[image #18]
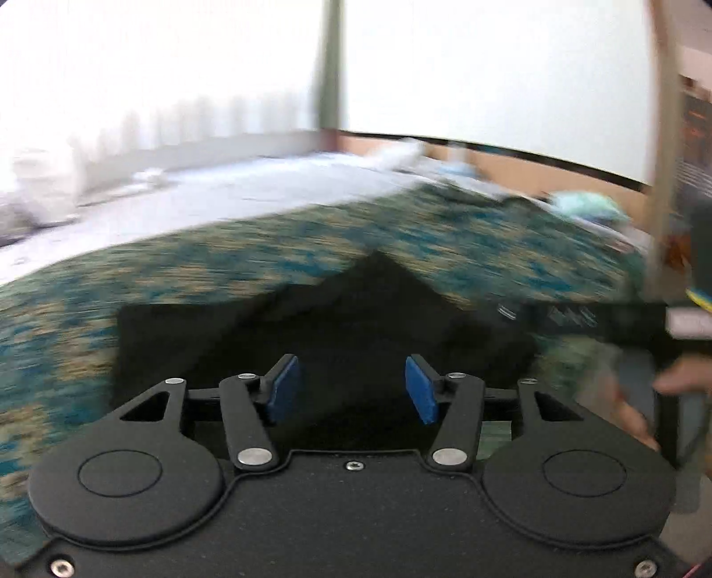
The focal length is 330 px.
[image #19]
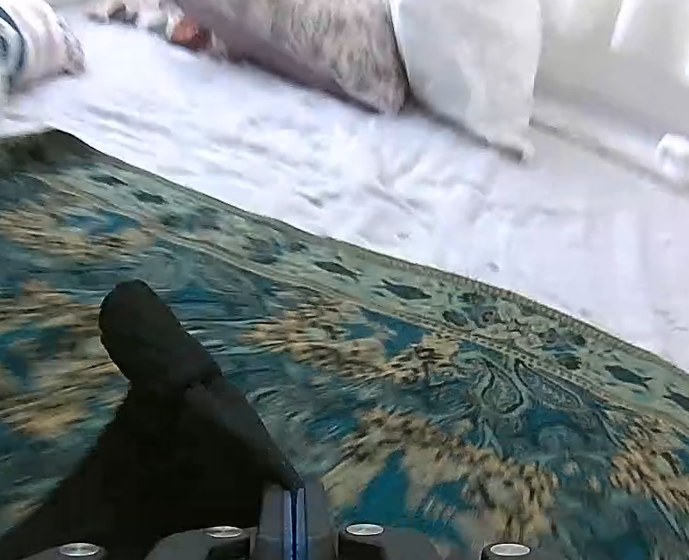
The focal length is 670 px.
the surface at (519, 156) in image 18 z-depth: 97.6 cm
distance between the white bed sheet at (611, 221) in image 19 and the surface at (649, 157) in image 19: 40.8 cm
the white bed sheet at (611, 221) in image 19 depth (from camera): 76.0 cm
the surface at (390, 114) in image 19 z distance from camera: 90.3 cm
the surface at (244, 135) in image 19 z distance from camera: 69.9 cm
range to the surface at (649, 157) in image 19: 107.7 cm
